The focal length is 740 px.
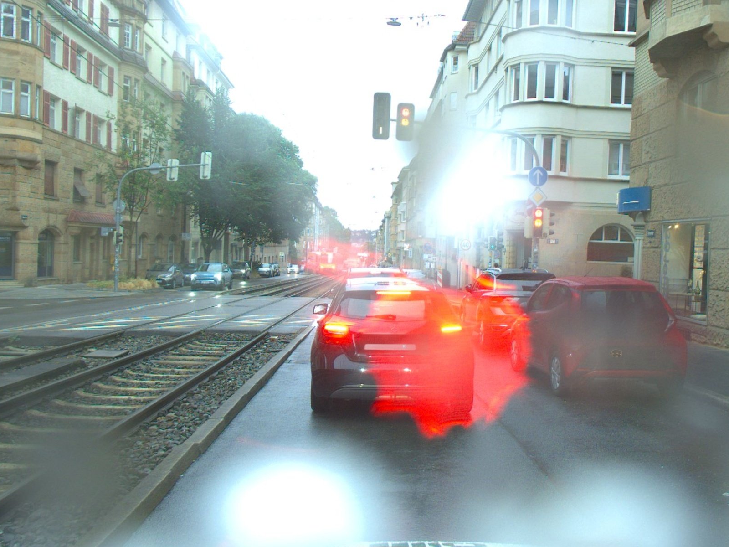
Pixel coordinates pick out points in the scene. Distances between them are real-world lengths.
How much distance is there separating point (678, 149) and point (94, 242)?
36.3 meters

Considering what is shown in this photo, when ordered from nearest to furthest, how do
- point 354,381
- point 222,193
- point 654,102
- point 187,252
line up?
point 354,381 → point 654,102 → point 222,193 → point 187,252

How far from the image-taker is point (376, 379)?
24.6 feet

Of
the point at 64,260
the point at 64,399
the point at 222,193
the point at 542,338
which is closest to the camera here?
the point at 64,399

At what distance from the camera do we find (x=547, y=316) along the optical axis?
987 centimetres

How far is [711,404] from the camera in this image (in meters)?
8.70

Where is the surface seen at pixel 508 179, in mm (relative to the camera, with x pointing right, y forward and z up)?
(6815, 34654, 4236)

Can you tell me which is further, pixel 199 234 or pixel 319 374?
pixel 199 234

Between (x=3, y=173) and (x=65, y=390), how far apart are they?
28769 mm

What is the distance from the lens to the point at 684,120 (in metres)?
16.4

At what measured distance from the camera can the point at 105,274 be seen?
152 feet

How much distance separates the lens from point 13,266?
3568 cm

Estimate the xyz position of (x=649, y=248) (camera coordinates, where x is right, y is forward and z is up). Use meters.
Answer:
(7.04, 17.96, 0.59)

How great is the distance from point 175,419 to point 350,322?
207 cm

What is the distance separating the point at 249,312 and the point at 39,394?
574 inches

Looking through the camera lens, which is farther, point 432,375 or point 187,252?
point 187,252

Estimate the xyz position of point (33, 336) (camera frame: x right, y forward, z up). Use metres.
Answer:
(-6.33, 14.33, -1.14)

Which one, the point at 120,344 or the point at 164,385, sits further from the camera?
the point at 120,344

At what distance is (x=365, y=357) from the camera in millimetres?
7507

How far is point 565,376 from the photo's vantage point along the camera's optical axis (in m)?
9.06

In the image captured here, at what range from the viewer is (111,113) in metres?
46.3

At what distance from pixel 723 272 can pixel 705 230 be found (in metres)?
2.33

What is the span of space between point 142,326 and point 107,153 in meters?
23.9
